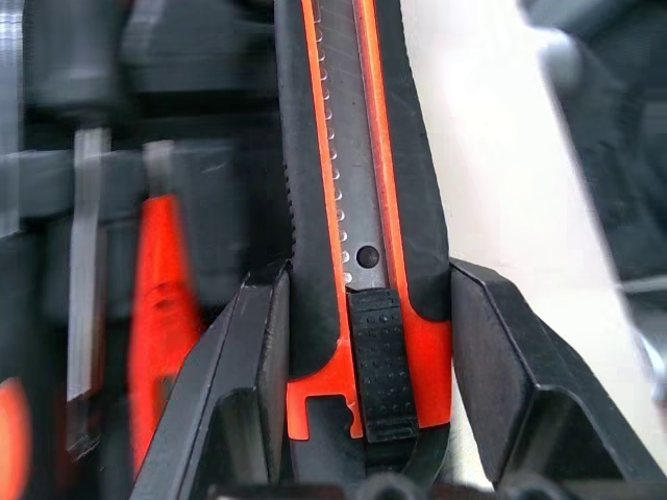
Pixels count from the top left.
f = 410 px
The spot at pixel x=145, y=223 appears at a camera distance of 11.7 cm.
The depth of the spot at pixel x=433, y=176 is 9.9 cm.
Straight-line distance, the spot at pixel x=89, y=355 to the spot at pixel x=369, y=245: 7.8 cm.
